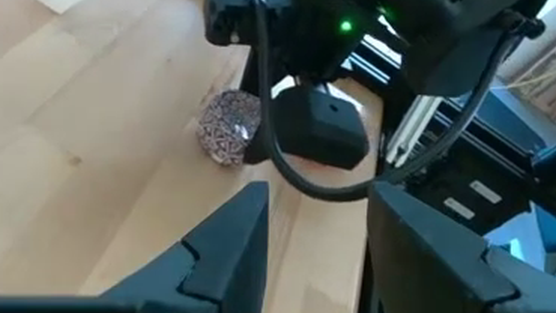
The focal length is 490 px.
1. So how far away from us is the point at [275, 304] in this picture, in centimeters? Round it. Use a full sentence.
The z-distance from the camera to the point at [275, 304] is 35 cm.
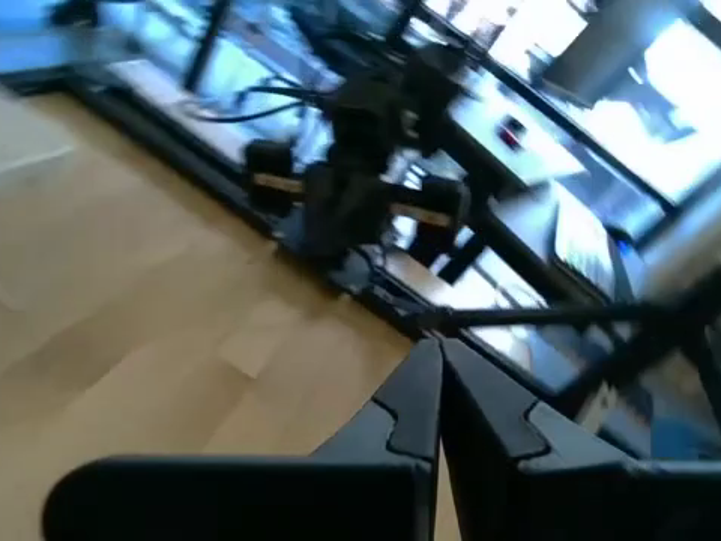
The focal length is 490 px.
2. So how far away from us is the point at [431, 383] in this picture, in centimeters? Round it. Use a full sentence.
The z-distance from the camera to the point at [431, 383] is 8 cm.
